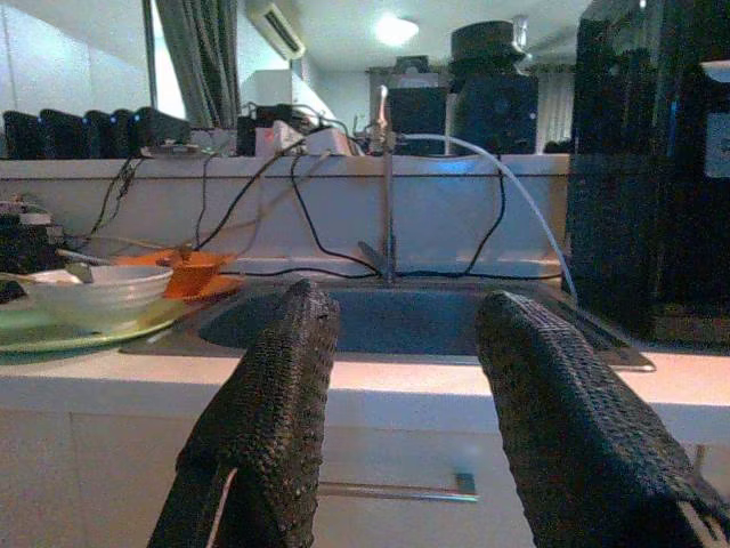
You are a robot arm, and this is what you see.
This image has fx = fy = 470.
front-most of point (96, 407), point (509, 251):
Point (96, 407)
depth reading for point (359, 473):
40cm
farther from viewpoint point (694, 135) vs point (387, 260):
Point (387, 260)
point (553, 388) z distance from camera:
7cm
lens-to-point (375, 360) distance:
46cm
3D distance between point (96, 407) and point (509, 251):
70cm
